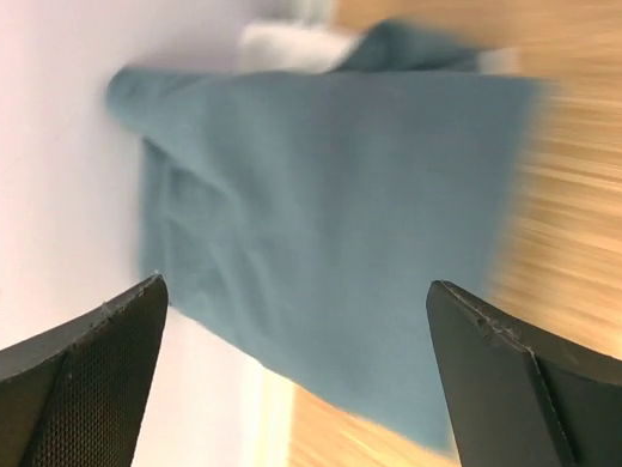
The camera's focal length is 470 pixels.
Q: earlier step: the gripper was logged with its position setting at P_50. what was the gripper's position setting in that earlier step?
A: it was P_50
Q: What's the depth to the spot at pixel (462,247)? (in millimeters) Number only.
A: 208
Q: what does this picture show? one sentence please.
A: it's a blurry wrist-camera view of a gripper's two dark fingers with a blue-grey cloth in front of them on a wooden surface.
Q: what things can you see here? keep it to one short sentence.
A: a blue-grey cloth, a wooden surface, a pale surface on the left, something white behind the cloth and two dark gripper fingers.
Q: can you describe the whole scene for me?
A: a blurry piece of blue-grey fabric lies partly over a light brown wooden surface, with a pale whitish area on the left. something white shows near the top behind the cloth. two dark gripper fingers poke in from the bottom corners.
